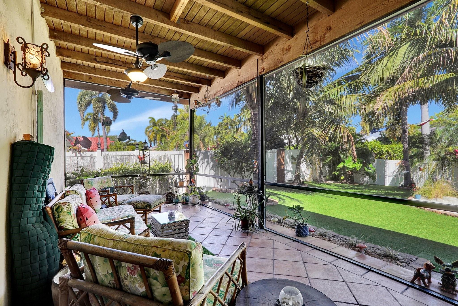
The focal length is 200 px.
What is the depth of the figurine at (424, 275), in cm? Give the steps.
Endpoints: (410, 282), (435, 267)
Physical size ≈ 29.0 cm
Size in pixels = √((435 - 410)² + (282 - 267)²) = 29 px
Distance = focal length × physical size / size in pixels = 200 × 29.0 / 29 = 200.0 cm
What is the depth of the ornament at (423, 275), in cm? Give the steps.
Endpoints: (410, 281), (435, 267)
Physical size ≈ 29.2 cm
Size in pixels = √((435 - 410)² + (281 - 267)²) = 29 px
Distance = focal length × physical size / size in pixels = 200 × 29.2 / 29 = 201.4 cm
